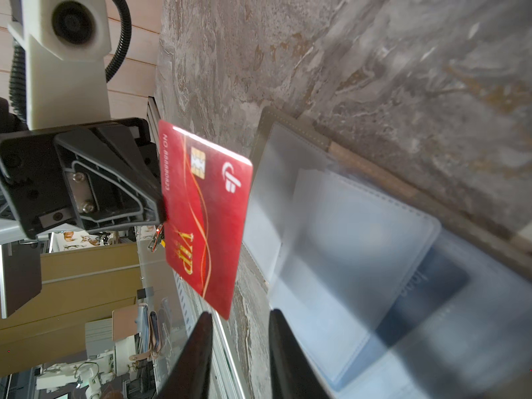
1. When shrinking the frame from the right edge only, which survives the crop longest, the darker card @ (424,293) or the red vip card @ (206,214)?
the red vip card
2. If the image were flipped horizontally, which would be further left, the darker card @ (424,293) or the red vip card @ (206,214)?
the darker card
